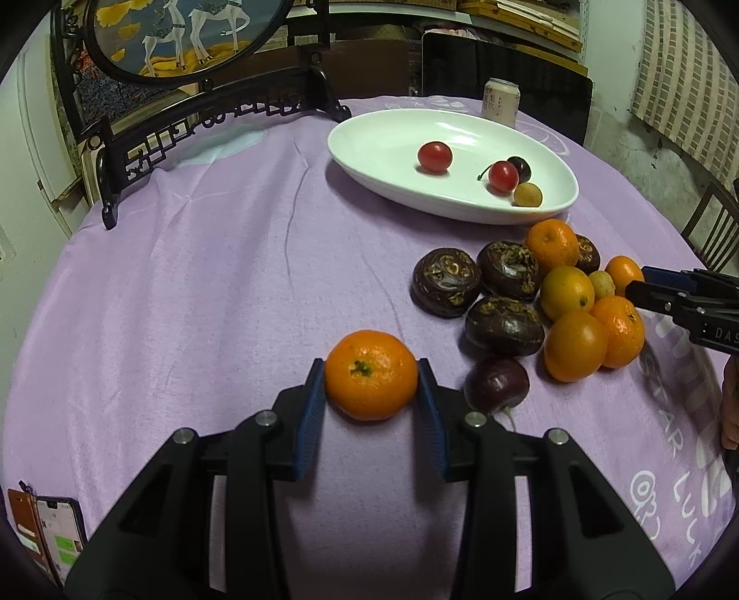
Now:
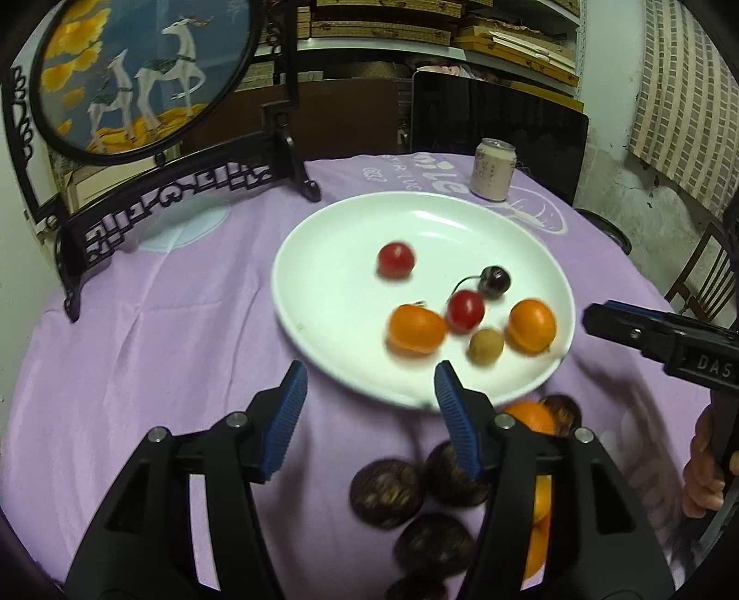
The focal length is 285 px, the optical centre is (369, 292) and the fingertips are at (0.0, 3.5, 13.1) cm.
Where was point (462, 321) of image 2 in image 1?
[502, 181]
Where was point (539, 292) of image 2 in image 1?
[552, 184]
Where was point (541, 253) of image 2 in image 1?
[551, 156]
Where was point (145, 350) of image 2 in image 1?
[198, 219]
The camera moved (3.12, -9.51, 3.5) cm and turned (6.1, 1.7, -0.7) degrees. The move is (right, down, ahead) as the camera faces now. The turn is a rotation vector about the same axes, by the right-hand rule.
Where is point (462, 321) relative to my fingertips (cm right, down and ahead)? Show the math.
Same point in image 1: (502, 181)
Lens distortion: too large to triangulate
Depth: about 19.3 cm
Right of the camera: about 6.5 cm
Down from the camera: about 2.0 cm
Offset = (right, down, depth) - fingertips = (6.5, 2.0, 19.3) - (0.0, 3.5, 13.1) = (6.5, -1.5, 6.2) cm
If I closed now, would that point be between the fingertips? no
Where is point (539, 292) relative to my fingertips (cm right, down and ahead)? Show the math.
Same point in image 1: (552, 184)
Lens distortion: too large to triangulate
Depth: about 23.1 cm
Right of the camera: about 15.7 cm
Down from the camera: about 0.0 cm
Offset = (right, down, depth) - fingertips = (15.7, 0.0, 23.1) - (0.0, 3.5, 13.1) = (15.7, -3.5, 10.0) cm
If I closed now, would that point be between the fingertips? no
